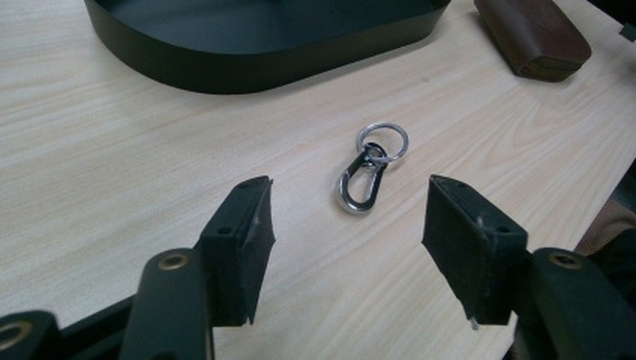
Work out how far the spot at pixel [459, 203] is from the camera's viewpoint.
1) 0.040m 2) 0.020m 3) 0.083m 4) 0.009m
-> 3) 0.083m
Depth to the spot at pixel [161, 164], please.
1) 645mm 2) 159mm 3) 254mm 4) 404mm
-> 2) 159mm
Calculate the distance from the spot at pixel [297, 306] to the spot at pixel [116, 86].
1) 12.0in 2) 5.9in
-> 2) 5.9in
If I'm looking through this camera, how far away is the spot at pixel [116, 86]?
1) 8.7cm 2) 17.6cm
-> 2) 17.6cm
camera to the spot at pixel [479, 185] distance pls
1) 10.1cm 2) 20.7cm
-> 2) 20.7cm
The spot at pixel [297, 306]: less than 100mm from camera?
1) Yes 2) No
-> 2) No
